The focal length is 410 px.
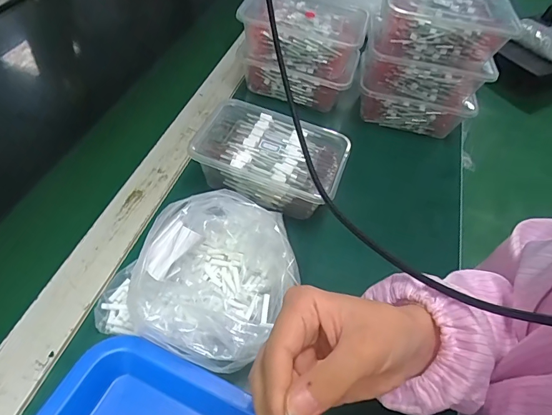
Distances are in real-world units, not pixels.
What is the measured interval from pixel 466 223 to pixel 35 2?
142.4cm

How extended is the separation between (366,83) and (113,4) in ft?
2.74

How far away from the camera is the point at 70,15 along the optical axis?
105.4 centimetres

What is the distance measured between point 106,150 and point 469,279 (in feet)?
3.69

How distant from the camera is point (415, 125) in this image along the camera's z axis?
1.949 feet

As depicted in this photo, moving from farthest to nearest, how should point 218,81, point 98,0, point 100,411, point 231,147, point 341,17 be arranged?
point 98,0
point 218,81
point 341,17
point 231,147
point 100,411

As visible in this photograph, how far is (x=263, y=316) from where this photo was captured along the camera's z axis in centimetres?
36.5

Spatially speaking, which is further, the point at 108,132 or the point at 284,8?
the point at 108,132

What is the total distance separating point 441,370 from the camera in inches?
10.12

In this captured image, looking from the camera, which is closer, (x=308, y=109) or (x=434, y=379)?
(x=434, y=379)

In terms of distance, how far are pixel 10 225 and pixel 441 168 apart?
3.531 feet

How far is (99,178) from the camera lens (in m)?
1.23

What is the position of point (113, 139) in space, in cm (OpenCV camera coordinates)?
(-48.2, -20.1, 120.5)

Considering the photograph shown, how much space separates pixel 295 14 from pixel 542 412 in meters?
0.53

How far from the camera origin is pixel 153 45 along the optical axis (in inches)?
45.70

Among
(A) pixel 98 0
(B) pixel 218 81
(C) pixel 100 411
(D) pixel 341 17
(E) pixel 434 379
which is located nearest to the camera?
(E) pixel 434 379

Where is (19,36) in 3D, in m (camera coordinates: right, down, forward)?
(-0.656, -0.437, 1.041)

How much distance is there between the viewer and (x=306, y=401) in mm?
188

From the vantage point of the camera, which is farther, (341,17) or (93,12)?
(93,12)

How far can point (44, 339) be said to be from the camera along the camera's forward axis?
0.36 metres

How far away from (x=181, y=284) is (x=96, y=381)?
103mm

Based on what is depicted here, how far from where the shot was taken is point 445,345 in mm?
257

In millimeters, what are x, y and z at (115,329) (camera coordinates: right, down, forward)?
(-144, 109, 364)
